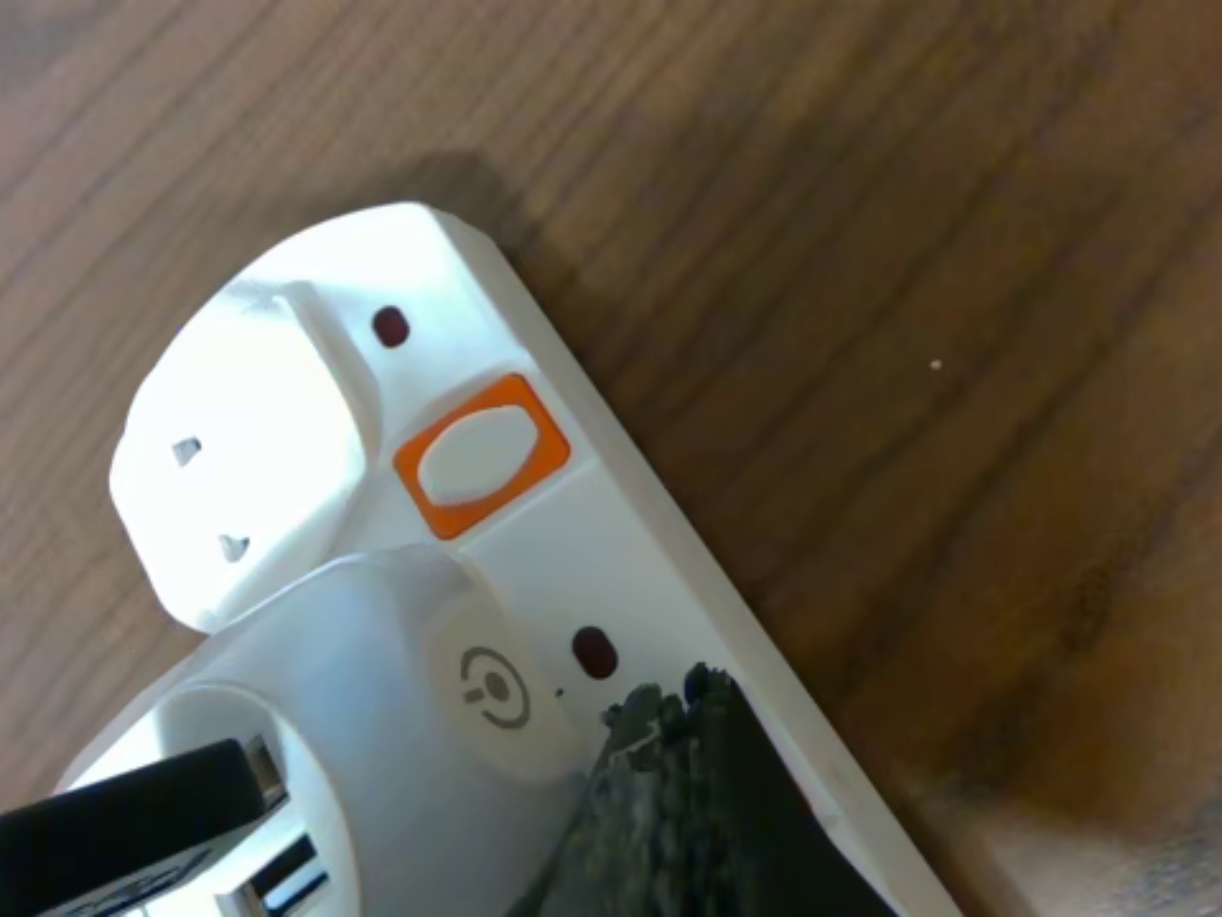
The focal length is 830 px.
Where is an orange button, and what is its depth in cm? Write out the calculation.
Pixel: (451, 513)
Opposite edges: (415, 500), (546, 412)
Apparent size = √((546 − 415)² + (500 − 412)²) = 158 px
Actual size ≈ 2.2 cm
Distance = focal length × actual size ÷ apparent size = 830 × 2.2 ÷ 158 = 11.6 cm
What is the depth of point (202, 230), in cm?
16.8
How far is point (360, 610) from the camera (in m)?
0.082
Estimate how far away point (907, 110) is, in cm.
11.3
